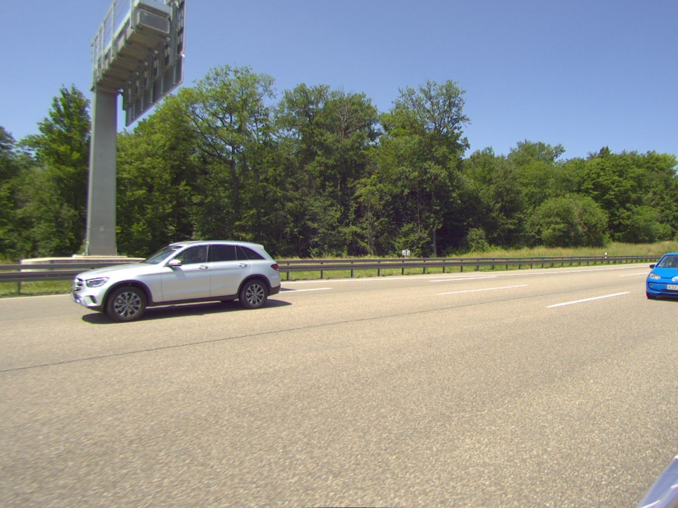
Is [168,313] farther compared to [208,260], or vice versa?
[208,260]

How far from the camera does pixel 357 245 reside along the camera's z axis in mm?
55989

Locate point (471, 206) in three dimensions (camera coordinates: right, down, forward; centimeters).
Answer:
(1971, -683, 6172)

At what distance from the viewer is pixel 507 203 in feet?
223

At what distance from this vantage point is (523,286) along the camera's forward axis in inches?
651

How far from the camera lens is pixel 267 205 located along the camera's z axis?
190ft

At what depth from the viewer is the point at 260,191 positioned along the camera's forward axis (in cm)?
5567

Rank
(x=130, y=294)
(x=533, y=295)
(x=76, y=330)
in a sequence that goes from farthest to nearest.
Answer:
(x=533, y=295) > (x=130, y=294) > (x=76, y=330)

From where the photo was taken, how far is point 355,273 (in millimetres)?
24046

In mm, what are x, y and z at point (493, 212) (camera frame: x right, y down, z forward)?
(22493, -5791, 60392)

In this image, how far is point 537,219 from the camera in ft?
257

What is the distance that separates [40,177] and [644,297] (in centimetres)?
5355

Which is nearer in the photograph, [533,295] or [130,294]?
[130,294]

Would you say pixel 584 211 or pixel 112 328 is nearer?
pixel 112 328

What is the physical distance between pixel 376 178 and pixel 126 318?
49.1 m

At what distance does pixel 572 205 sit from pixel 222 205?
5914 cm

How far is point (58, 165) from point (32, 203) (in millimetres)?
6702

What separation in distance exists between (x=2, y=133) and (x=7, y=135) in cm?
1096

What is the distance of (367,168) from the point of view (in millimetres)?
66675

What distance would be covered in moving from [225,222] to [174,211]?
12.0 m

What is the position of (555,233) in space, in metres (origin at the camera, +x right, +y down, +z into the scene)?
(37.32, -3.34, 71.51)

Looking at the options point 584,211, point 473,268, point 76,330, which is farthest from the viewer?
point 584,211

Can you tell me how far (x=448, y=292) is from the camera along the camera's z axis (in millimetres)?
14329
